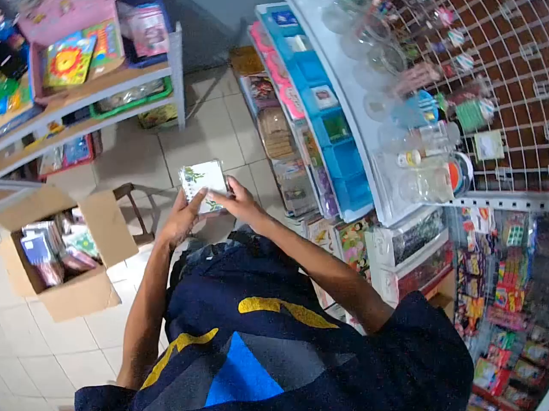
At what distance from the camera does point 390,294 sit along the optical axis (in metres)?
0.774

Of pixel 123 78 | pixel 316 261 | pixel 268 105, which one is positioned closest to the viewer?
pixel 316 261

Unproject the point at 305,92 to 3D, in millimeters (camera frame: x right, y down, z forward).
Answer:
(116, -369, 815)

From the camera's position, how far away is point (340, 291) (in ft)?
1.399

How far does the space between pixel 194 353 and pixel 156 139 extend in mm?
1189

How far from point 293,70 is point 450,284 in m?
1.025

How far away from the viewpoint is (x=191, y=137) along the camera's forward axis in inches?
50.42

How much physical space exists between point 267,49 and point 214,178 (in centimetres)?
74.6

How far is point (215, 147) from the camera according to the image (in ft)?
4.327

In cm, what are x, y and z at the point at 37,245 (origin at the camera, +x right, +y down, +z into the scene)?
(-66.3, 12.3, 51.6)

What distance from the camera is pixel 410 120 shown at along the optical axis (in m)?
0.666

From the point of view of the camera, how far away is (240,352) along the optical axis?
0.862 ft

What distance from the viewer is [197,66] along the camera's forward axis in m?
1.259

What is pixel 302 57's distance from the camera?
31.89 inches

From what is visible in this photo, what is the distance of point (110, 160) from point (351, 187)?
115.1 centimetres

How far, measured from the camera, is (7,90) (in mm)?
391

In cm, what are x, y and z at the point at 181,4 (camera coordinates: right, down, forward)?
(-47.7, -121.6, 116.3)

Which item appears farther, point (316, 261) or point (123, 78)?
point (123, 78)

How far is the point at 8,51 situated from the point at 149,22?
44.9cm

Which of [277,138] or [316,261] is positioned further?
[277,138]

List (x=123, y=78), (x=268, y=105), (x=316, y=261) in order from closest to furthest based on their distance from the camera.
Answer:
(x=316, y=261) < (x=123, y=78) < (x=268, y=105)

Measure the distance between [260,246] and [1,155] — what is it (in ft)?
3.282
